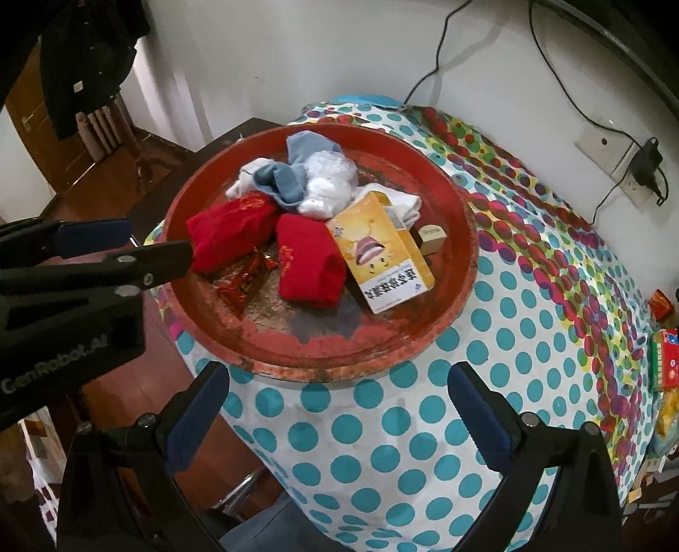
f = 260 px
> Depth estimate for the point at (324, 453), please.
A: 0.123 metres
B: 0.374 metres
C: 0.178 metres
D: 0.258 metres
C
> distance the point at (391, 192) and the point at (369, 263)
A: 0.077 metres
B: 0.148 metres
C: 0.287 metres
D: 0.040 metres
A
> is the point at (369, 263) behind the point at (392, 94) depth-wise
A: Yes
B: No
B
